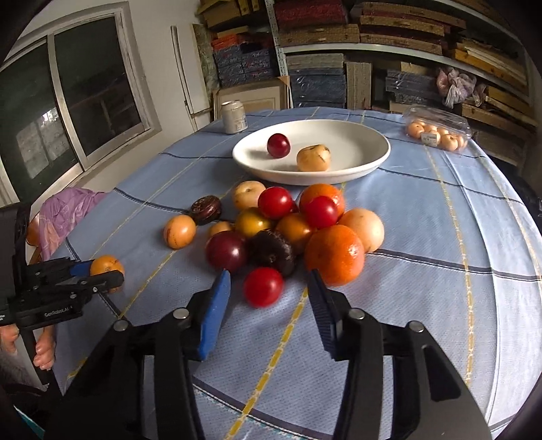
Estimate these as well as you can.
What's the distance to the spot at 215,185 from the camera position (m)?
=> Seen from the camera, the spot at 215,185 lies at a depth of 0.320 m.
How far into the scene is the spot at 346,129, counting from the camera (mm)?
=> The camera sees the spot at 346,129 at a depth of 369 mm.
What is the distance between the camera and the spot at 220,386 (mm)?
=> Relative to the camera, the spot at 220,386 sits at a depth of 111 mm.
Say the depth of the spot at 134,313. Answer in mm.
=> Seen from the camera, the spot at 134,313 lies at a depth of 165 mm.
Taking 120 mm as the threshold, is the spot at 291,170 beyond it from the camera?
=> yes
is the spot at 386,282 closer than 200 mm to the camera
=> yes
